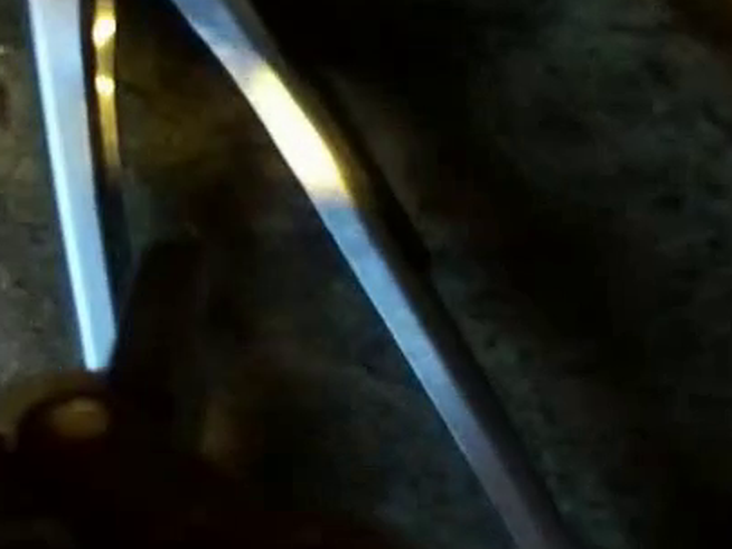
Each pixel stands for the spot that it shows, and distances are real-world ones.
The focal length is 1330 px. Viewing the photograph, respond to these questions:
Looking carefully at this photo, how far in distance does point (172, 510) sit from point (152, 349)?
0.112ft

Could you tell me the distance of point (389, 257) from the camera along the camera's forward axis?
25.0 cm

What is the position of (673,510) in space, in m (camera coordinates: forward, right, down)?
(0.281, 0.062, 0.048)

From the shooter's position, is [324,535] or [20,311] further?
[20,311]

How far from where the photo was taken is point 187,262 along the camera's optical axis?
0.15 m

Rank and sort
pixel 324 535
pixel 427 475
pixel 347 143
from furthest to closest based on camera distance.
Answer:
1. pixel 427 475
2. pixel 347 143
3. pixel 324 535

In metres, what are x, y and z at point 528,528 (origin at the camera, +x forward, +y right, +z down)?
(0.258, 0.030, 0.048)

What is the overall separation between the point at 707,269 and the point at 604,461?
0.05m

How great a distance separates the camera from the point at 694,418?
274 millimetres

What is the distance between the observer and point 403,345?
0.26 metres

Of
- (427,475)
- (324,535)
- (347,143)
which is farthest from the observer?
(427,475)

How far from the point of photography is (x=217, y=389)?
0.29 meters

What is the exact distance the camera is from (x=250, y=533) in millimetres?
95

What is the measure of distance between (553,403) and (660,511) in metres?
0.03

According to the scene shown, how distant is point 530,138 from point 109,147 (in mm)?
83

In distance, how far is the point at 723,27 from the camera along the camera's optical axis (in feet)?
0.82

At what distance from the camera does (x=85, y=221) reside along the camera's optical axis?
257 mm

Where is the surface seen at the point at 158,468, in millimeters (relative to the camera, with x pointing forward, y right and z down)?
(110, -17, 16)

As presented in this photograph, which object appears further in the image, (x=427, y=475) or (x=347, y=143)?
(x=427, y=475)

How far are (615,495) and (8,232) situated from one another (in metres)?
0.14

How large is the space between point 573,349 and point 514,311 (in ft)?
0.05

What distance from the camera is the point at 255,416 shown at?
29.0 centimetres
